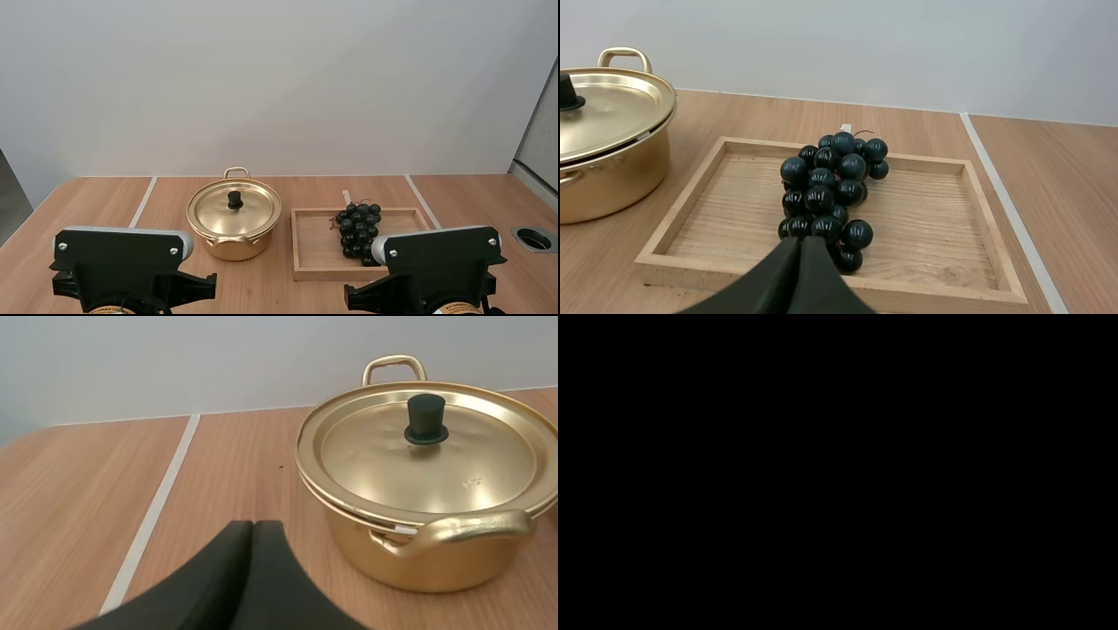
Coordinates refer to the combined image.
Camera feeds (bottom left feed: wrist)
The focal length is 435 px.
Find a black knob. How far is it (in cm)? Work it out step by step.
Position in the image: (425, 419)
Endpoints: (426, 393), (426, 444)
Size in pixels = 444 - 393 = 51 px
Actual size ≈ 3.3 cm
Distance from the camera = focal length · actual size / size in pixels = 435 · 3.3 / 51 = 28.1 cm
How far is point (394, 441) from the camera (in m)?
0.28
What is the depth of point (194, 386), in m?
0.49
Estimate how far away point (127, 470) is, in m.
0.42
